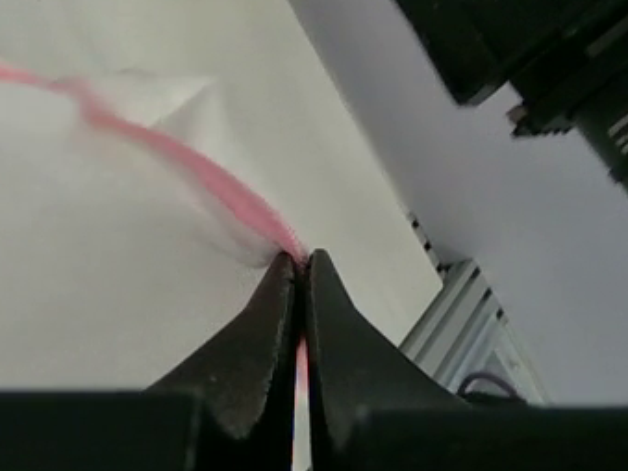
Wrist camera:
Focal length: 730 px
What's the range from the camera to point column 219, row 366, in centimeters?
9.0 cm.
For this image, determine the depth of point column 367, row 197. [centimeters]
75.7 cm.
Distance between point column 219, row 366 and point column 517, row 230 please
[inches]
30.1 in.
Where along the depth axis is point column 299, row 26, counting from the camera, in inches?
29.4 in.
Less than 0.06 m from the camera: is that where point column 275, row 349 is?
No.
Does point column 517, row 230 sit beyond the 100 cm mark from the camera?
No.
